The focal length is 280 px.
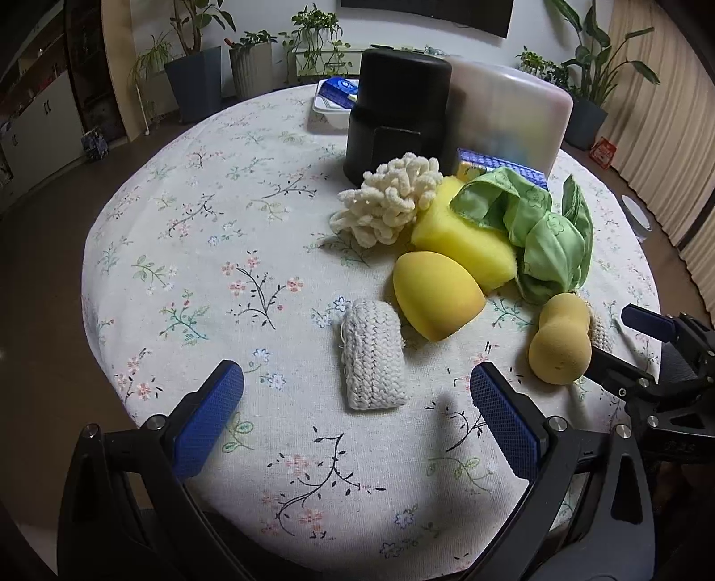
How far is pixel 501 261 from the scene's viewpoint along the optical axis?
0.480ft

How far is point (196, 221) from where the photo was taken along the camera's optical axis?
0.191m

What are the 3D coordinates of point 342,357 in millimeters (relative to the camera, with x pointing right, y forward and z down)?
(-6, 130, 35)

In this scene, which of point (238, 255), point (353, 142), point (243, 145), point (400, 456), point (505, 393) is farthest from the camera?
point (243, 145)

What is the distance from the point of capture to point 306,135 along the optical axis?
0.919 ft

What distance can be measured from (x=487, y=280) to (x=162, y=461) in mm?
173

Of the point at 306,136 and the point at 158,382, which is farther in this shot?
the point at 306,136

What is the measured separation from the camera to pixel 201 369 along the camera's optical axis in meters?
0.126

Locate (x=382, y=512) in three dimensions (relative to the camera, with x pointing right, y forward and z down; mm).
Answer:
(12, 90, 99)

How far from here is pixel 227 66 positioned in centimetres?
139.5

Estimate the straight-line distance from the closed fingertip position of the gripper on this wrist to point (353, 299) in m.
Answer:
0.038

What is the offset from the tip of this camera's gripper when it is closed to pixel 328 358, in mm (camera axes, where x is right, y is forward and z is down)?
(-13, 6, 2)

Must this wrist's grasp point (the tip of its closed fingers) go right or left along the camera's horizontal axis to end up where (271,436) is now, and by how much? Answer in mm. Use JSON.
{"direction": "left", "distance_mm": 38}

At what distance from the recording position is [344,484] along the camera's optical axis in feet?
0.323

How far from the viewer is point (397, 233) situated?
165mm

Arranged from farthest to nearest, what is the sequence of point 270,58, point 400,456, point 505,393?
point 270,58
point 400,456
point 505,393

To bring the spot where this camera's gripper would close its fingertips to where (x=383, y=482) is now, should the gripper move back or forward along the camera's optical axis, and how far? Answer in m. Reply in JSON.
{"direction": "back", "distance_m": 0.031}

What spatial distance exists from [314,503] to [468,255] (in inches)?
5.78

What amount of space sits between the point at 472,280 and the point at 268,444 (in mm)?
124

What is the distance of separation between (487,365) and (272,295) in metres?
0.119

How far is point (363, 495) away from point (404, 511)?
0.79 inches

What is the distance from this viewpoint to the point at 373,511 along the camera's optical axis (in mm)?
90

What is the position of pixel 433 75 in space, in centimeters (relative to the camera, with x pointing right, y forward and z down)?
(5.4, 14.2, -14.3)

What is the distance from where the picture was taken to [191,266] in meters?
0.165

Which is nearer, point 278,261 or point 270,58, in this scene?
point 278,261

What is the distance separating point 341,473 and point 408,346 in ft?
0.241

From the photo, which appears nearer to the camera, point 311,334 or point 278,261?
point 311,334
